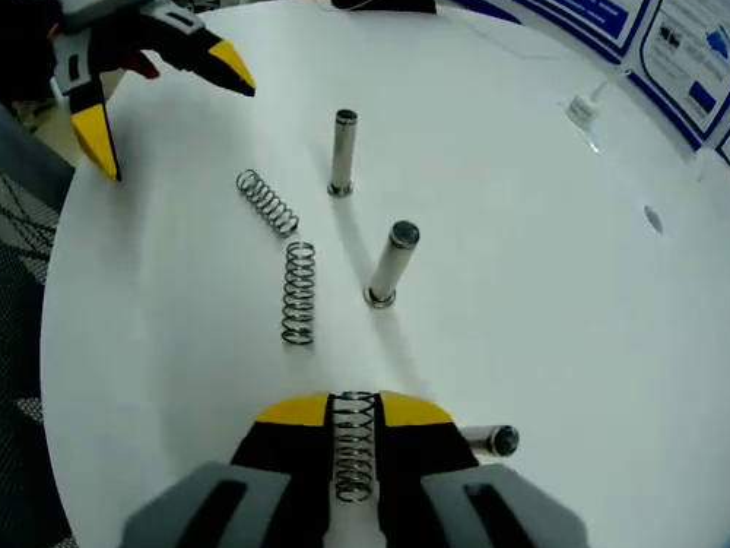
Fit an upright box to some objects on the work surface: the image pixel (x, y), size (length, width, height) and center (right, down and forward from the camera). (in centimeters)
- metal cylindrical pin: [403, 237]; [1.2, 1.2, 5.8]; [1.0, -0.1, 13.7] cm
- metal cylindrical pin: [340, 184]; [1.4, 0.9, 5.7]; [-1.2, -6.5, 16.7] cm

